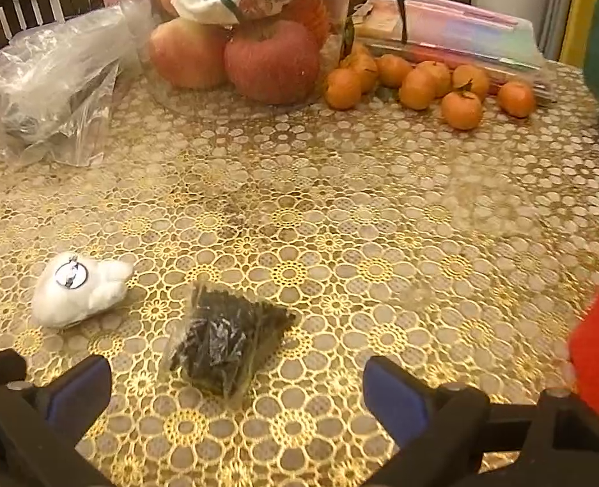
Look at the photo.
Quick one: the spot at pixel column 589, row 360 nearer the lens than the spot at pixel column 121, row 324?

yes

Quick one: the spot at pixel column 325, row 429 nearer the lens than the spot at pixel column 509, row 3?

yes

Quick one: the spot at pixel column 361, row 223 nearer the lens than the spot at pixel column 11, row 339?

no

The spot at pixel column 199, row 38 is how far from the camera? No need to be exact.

About 367 millimeters.

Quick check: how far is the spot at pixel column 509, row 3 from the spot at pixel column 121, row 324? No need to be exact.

approx 1531 millimeters

